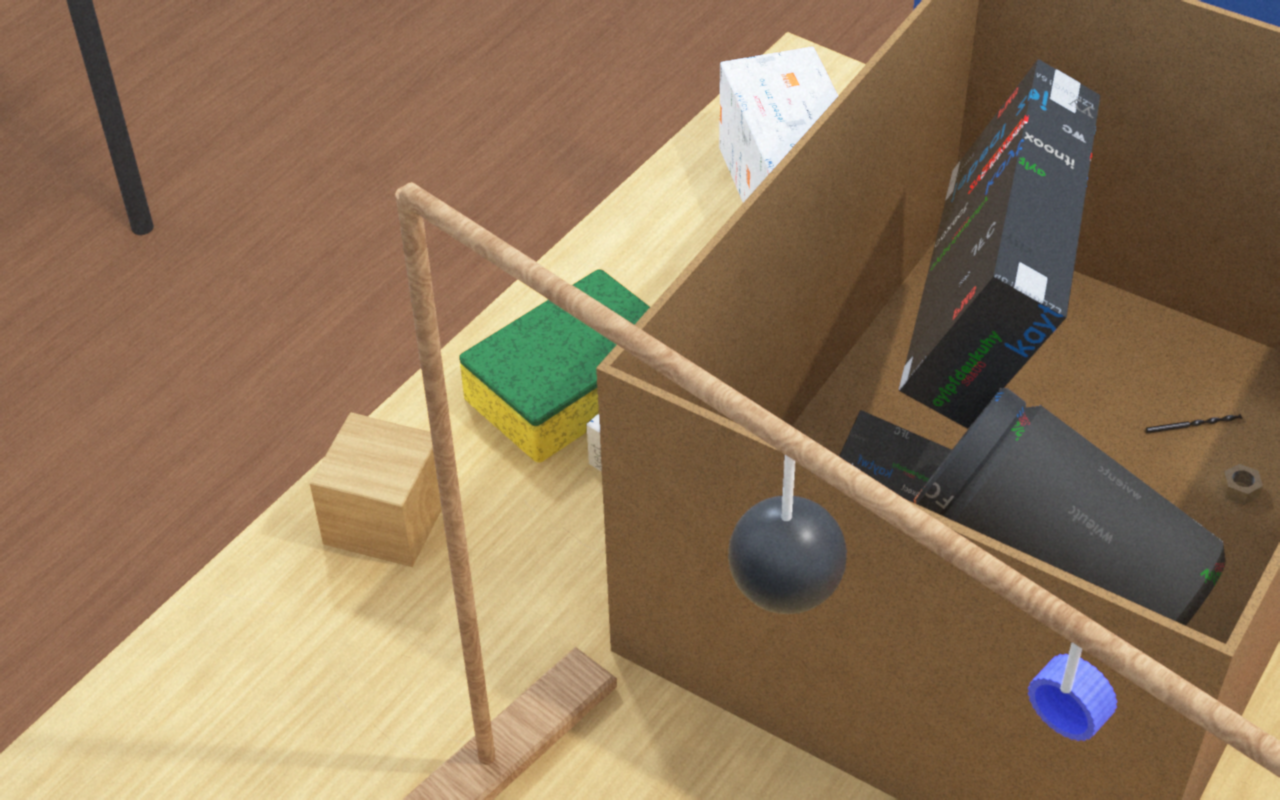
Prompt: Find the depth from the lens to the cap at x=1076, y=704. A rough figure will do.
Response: 612 millimeters.

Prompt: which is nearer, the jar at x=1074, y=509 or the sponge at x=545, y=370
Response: The jar.

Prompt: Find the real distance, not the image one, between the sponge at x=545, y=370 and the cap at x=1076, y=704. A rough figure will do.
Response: 563 millimeters.

